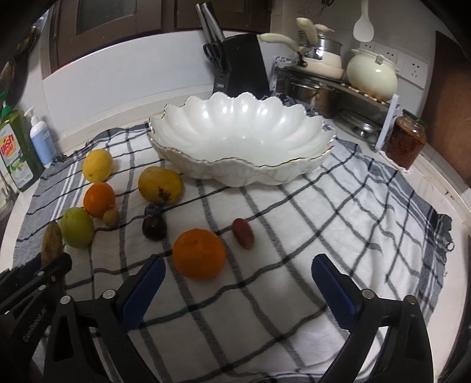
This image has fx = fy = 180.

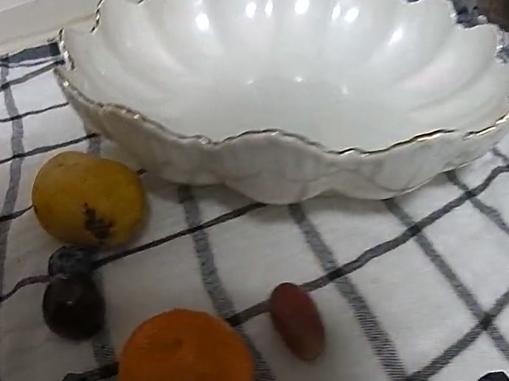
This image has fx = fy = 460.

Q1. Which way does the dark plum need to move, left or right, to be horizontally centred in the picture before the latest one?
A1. Right

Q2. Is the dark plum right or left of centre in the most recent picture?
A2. Left

